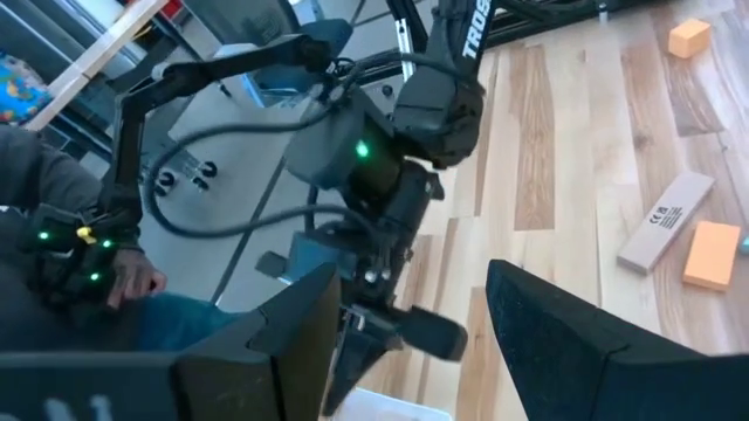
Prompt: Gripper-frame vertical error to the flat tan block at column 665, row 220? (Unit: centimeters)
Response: Move 8.1 cm down.

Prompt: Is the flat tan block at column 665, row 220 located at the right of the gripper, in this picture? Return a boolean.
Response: true

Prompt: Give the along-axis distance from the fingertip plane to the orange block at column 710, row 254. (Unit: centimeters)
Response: It's 20.9 cm.

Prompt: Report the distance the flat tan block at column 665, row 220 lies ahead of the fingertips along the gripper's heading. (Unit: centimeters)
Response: Approx. 25.3 cm.

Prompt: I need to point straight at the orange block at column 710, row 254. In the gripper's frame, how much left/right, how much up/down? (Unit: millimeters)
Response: Shift 289 mm to the right and 97 mm down.

